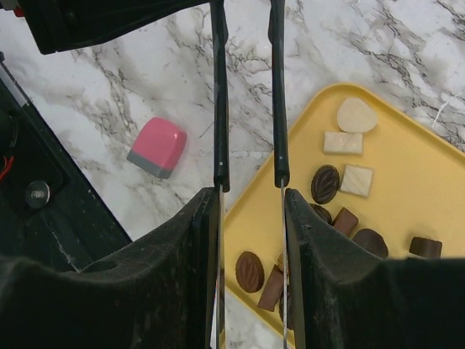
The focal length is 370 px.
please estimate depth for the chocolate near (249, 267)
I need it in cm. The chocolate near (249, 267) sits about 32.6cm away.
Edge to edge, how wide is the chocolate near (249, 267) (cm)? 2.5cm wide.
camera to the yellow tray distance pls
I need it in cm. It's 31.2cm away.
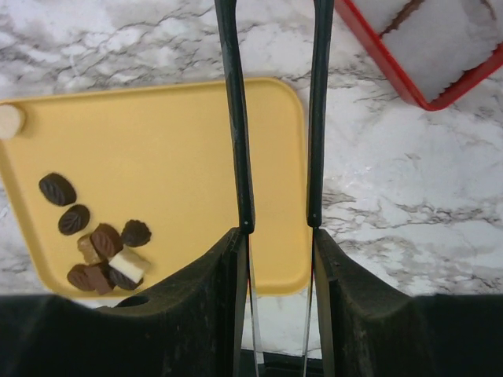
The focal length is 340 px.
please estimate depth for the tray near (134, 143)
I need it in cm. The tray near (134, 143) sits about 32.7cm away.
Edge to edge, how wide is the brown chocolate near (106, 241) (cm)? 3.2cm wide.
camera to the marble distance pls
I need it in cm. It's 32.5cm away.
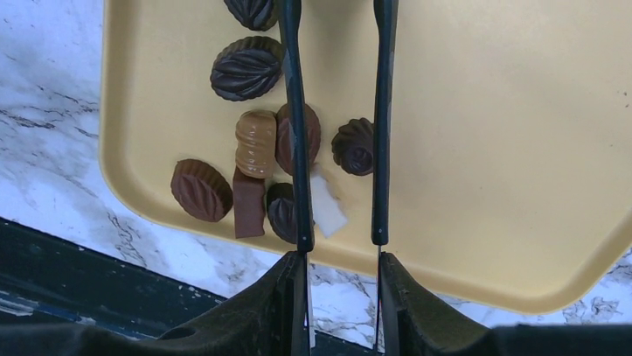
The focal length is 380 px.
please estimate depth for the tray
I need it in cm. The tray sits about 20.1cm away.
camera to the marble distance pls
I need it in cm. It's 20.7cm away.
